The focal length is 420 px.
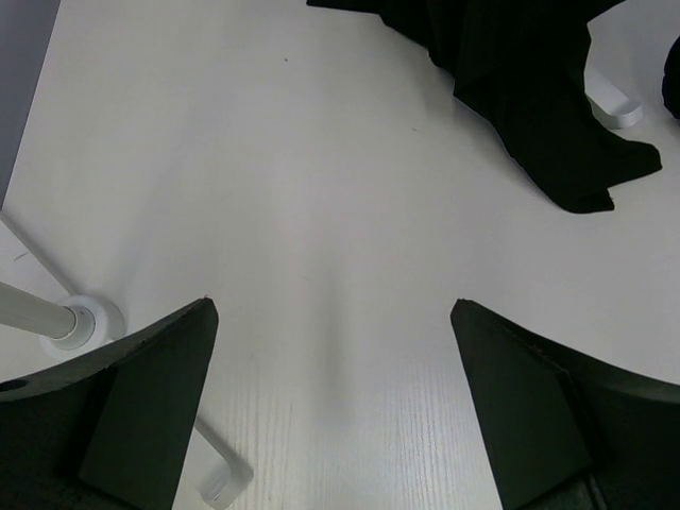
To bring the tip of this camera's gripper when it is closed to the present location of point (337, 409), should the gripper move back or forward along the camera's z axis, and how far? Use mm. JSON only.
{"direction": "forward", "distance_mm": 193}

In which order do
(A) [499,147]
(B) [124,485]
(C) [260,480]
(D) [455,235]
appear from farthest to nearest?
(A) [499,147] > (D) [455,235] > (C) [260,480] > (B) [124,485]

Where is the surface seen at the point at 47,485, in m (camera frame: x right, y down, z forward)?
(-0.048, 0.037, 0.067)

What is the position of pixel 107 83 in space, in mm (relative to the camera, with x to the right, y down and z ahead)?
(-250, -188, 438)

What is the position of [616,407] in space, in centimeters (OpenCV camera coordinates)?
(4.3, 2.3, 6.4)

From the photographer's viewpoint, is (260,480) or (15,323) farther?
(260,480)

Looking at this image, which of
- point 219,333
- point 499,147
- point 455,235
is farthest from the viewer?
point 499,147

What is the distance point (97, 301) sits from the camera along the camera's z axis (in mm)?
345

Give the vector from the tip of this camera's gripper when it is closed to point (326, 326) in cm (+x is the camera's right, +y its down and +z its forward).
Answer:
(-1.1, 4.0, 21.3)

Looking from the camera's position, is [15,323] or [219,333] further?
[219,333]

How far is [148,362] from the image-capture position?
0.10 metres

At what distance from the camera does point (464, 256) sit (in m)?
0.38

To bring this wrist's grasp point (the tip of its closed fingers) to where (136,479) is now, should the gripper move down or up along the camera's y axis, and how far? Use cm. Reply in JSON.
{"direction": "down", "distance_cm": 3.0}

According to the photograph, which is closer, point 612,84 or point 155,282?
point 155,282

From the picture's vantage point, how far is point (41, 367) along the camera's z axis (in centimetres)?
34.8

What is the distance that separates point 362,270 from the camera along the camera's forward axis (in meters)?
0.38

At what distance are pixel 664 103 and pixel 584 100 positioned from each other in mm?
127

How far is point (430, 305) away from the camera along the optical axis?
0.37 m

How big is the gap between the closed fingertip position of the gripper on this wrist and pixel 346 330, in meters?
0.22

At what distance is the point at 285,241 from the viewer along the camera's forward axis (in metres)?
0.39

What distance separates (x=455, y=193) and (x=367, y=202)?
0.285 ft

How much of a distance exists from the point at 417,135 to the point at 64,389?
0.40 m

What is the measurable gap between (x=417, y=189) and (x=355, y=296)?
12.3cm

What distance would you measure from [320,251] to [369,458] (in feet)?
0.59

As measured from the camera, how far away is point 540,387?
0.09 m

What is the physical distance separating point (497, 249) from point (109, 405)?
36.2 cm

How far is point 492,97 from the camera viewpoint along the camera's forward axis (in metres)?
0.37
